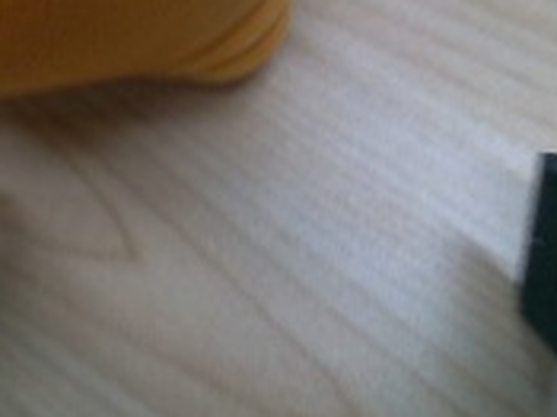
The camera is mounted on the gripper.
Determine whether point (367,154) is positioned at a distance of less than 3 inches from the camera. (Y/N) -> N
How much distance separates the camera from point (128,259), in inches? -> 4.0 inches
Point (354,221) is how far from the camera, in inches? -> 4.3 inches
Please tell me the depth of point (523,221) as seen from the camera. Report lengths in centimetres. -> 11.3 centimetres
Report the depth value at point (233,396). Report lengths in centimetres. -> 9.7 centimetres
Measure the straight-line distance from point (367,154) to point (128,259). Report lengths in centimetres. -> 4.2 centimetres
